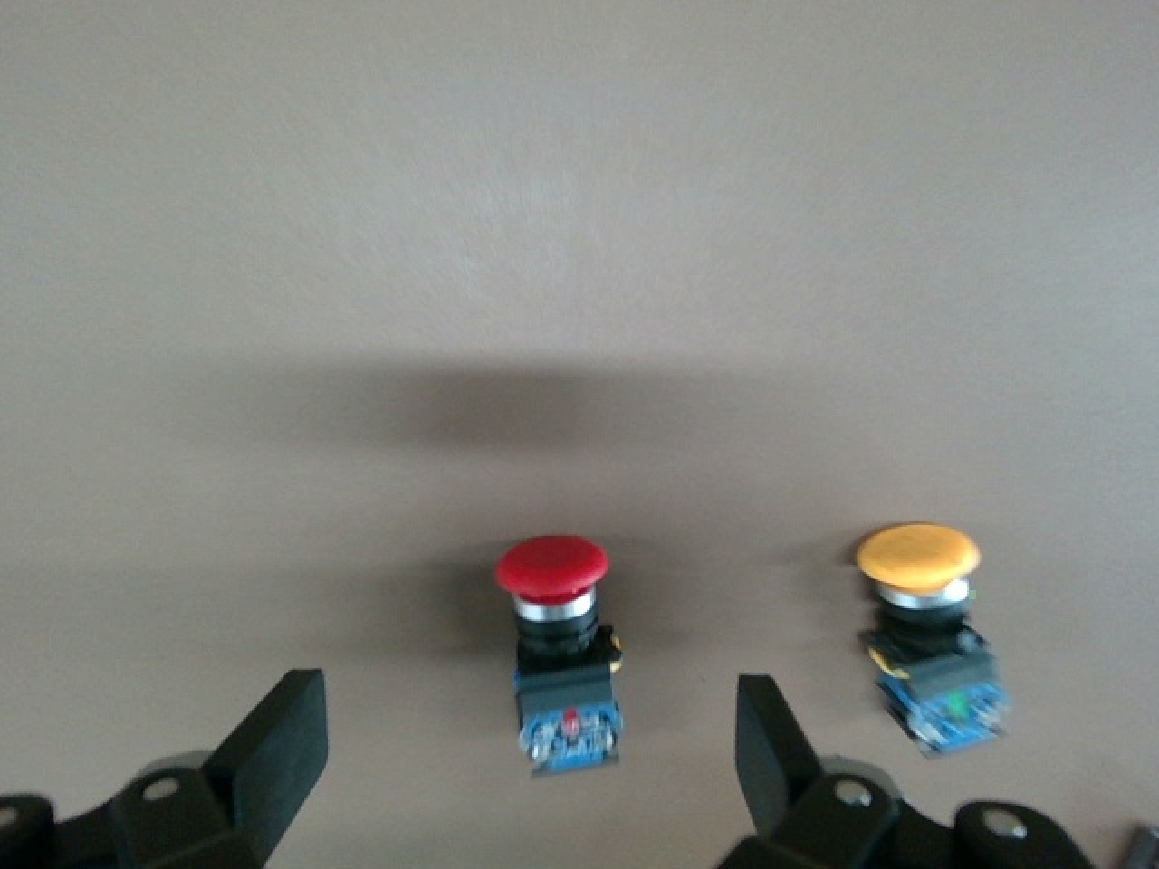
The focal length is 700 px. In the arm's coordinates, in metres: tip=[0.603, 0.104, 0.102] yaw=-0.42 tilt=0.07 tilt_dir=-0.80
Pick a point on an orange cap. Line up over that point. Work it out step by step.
Orange cap: pixel (919, 554)
Spot straight below the gripper: (535, 590)
Error right in the picture: about 0.138 m
Error up in the picture: about 0.003 m
Picture right, in the arm's axes = (cos(yaw), sin(yaw)) = (cos(-0.42), sin(-0.42)) = (0.913, -0.408)
Picture up, in the arm's axes = (-sin(yaw), cos(yaw)) = (0.408, 0.913)
Move = error right * picture right + error up * picture up = 0.138 * (0.913, -0.408) + 0.003 * (0.408, 0.913) = (0.127, -0.054) m
Target = tip + move = (0.603, 0.104) + (0.127, -0.054) = (0.730, 0.050) m
Length of the move = sqrt(0.127^2 + (-0.054)^2) = 0.138 m
Lined up before moving (within 0.02 m)? 0.138 >= 0.02, so no
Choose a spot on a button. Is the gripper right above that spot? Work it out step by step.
Button: pixel (558, 643)
Spot straight below the gripper: (535, 590)
Error right in the picture: about 0.008 m
Error up in the picture: about -0.022 m
Picture right, in the arm's axes = (cos(yaw), sin(yaw)) = (cos(-0.42), sin(-0.42)) = (0.913, -0.408)
Picture up, in the arm's axes = (-sin(yaw), cos(yaw)) = (0.408, 0.913)
Move = error right * picture right + error up * picture up = 0.008 * (0.913, -0.408) + (-0.022) * (0.408, 0.913) = (-0.002, -0.023) m
Target = tip + move = (0.603, 0.104) + (-0.002, -0.023) = (0.601, 0.081) m
Length of the move = sqrt((-0.002)^2 + (-0.023)^2) = 0.023 m
Lined up (within 0.02 m)? 0.023 >= 0.02, so no
